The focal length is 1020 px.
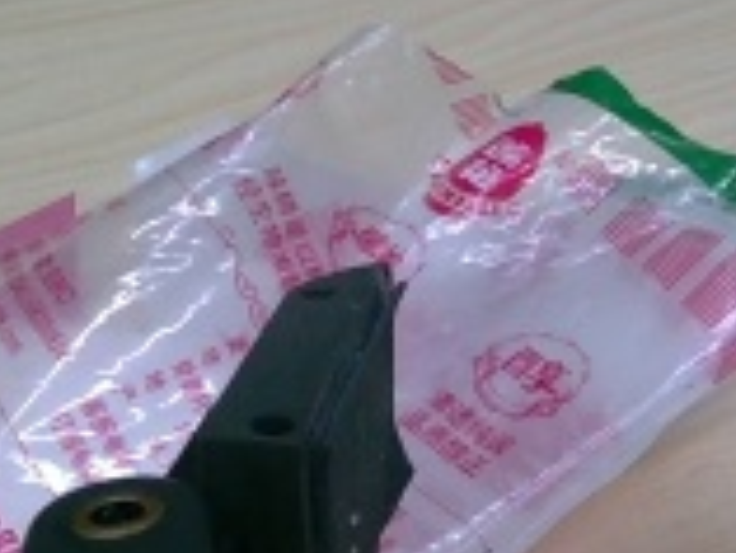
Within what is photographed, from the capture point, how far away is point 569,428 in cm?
16.2

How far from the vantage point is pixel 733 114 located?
307 mm

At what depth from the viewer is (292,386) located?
3.41 inches

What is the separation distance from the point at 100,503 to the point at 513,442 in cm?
9.7

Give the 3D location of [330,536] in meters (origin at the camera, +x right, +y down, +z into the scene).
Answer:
(-0.003, 0.020, 0.080)

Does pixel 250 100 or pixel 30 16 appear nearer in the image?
pixel 250 100

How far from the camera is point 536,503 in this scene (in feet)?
0.51

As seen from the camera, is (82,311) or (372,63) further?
(372,63)

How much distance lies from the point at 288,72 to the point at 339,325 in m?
0.23

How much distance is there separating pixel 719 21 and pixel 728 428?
7.18 inches

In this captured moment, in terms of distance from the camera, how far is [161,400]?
0.17 meters

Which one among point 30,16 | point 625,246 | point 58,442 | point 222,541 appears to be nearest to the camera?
point 222,541

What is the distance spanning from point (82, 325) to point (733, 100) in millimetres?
222

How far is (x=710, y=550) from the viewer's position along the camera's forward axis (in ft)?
0.65

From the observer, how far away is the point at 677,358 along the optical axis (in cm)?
16.5

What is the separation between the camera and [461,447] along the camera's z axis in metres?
0.16

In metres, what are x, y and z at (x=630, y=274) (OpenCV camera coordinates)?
(0.048, -0.001, 0.183)

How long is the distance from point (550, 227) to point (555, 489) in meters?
0.06

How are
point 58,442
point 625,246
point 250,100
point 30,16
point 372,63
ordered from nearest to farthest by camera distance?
point 58,442, point 625,246, point 372,63, point 250,100, point 30,16

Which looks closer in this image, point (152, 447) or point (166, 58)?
point (152, 447)

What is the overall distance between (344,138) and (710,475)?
4.12 inches

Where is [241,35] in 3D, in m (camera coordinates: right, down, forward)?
(-0.038, -0.075, 0.333)

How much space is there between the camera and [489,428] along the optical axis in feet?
0.54
